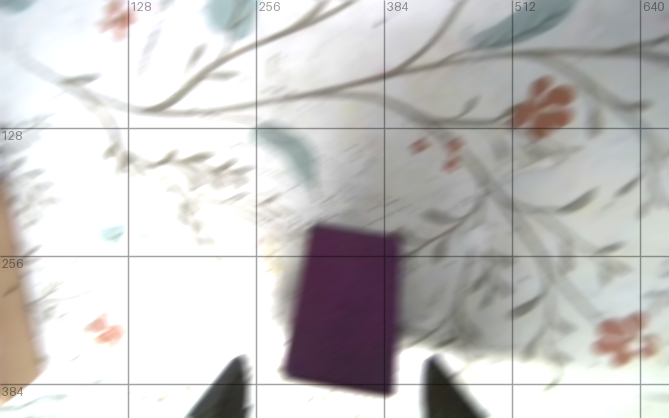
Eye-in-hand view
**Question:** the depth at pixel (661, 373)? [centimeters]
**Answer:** approx. 10.4 centimetres

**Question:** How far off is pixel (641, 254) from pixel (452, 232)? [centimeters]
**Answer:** approx. 5.6 centimetres

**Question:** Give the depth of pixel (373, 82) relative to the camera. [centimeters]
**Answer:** approx. 8.9 centimetres

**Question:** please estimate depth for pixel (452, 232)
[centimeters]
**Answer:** approx. 9.8 centimetres

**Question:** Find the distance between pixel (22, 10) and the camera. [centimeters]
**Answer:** approx. 9.3 centimetres

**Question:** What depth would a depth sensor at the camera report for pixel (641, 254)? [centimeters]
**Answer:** approx. 9.4 centimetres

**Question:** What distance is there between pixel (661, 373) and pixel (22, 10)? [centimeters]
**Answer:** approx. 22.8 centimetres

